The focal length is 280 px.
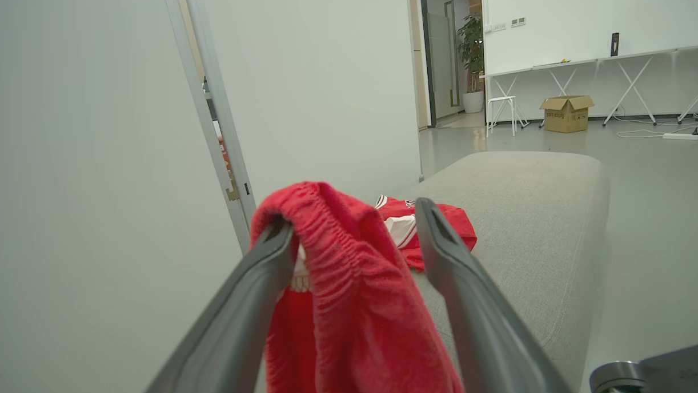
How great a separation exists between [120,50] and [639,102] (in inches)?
159.59

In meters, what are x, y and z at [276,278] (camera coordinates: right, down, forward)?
(-0.020, 0.023, 0.079)

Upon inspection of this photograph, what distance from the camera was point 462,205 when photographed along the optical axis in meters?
0.745

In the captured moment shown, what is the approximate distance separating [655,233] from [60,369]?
194.2cm

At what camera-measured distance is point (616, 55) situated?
2.582 m

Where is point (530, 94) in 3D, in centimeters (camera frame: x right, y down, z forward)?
(221.6, -124.3, 331.8)

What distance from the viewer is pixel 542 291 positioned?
0.441 meters

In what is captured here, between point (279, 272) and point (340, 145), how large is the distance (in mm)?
1011

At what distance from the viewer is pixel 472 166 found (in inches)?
41.42

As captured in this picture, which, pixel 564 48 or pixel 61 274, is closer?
pixel 61 274

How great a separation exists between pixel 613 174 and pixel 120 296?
8.034ft

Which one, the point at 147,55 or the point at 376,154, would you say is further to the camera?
the point at 376,154

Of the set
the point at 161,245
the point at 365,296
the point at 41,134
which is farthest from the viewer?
the point at 161,245

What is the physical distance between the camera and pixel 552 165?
0.952 m

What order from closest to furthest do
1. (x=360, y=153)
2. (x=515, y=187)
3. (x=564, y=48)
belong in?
(x=515, y=187) → (x=360, y=153) → (x=564, y=48)

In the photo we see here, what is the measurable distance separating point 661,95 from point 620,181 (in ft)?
6.351

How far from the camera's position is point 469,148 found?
9.559 ft

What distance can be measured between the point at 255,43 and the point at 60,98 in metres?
0.471

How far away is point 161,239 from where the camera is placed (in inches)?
26.62

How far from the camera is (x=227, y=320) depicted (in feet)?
0.206

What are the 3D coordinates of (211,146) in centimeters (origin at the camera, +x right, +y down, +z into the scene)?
(-36.4, -13.4, 73.9)

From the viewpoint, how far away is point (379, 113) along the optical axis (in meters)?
1.215
